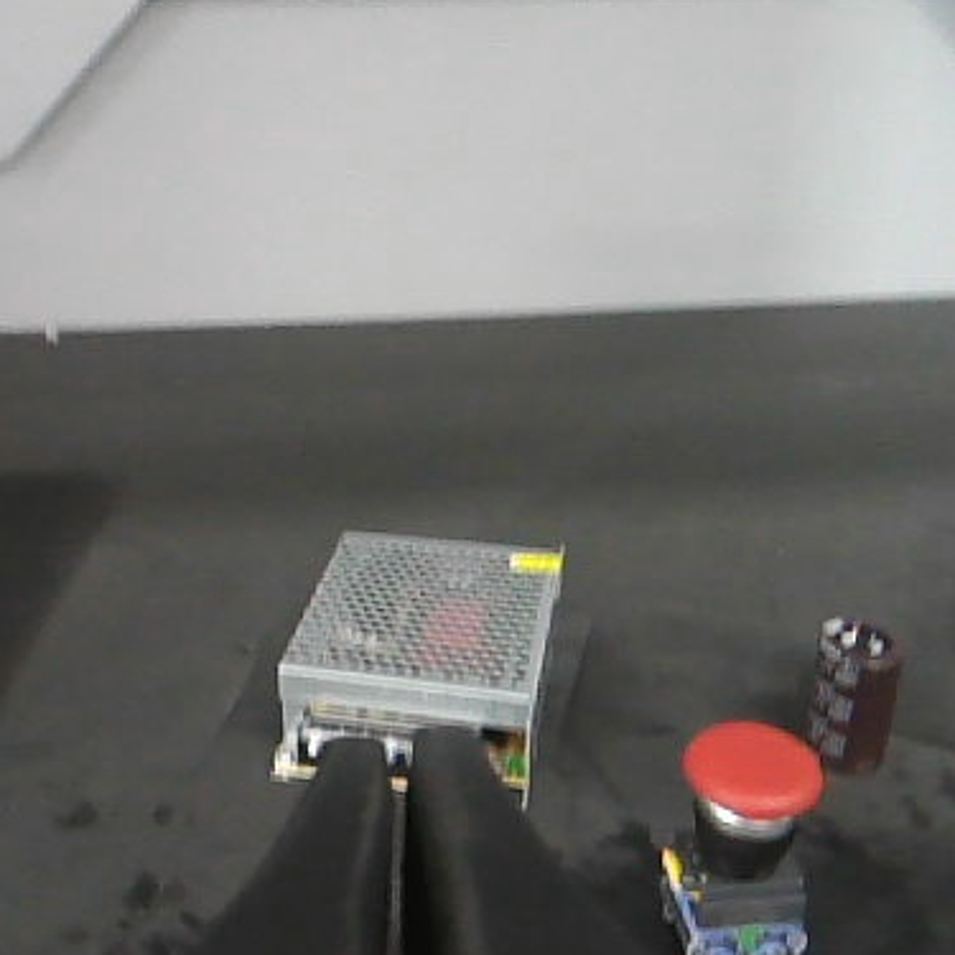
Lateral offset direction of the red cap at (760, 772) relative to the TCP: left or right?
Right
What is the distance between the camera and the red cap at (760, 772) (mm)?
364 millimeters
